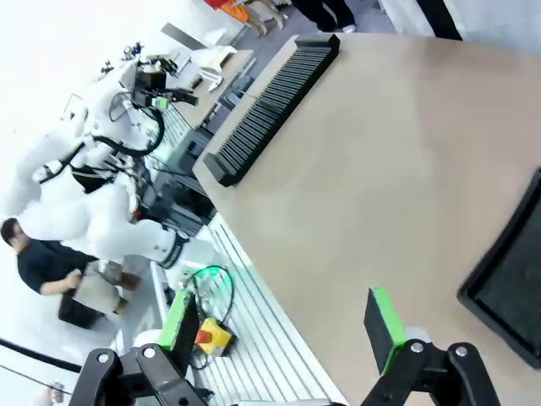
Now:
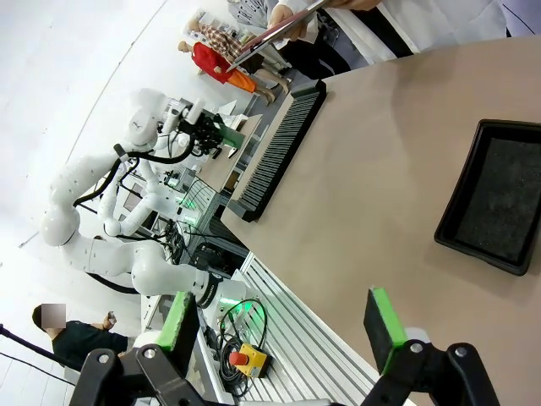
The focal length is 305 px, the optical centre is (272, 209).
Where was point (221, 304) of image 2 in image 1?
[186, 268]
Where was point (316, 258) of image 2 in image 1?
[304, 258]
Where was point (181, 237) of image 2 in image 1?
[147, 171]
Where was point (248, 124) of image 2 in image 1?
[235, 59]
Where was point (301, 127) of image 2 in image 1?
[303, 85]
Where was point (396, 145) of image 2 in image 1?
[423, 147]
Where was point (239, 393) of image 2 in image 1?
[199, 366]
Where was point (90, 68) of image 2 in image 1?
out of view
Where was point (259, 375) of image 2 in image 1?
[221, 355]
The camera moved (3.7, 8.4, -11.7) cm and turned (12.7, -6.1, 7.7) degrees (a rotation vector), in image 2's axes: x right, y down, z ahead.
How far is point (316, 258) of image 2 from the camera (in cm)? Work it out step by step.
In image 1: (304, 258)
Lens distortion: small
With the camera's turn undone = (304, 258) rotated by (-12.7, 6.1, -7.7) degrees = (352, 325)
Shift in y = 325 − 258 = 67 px
Pixels from centre = 325 − 209 = 116 px
Depth = (focal length × move down − pixels from centre × move ahead) / shift = (305 × 8.4 − 116 × (-11.7)) / 67 = (2562 − (-1357.2)) / 67 = 3919.2 / 67 = 58.5 cm
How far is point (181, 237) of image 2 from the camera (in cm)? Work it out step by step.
In image 1: (147, 171)
Lens distortion: too large to triangulate
Estimated depth ≈ 210.9 cm
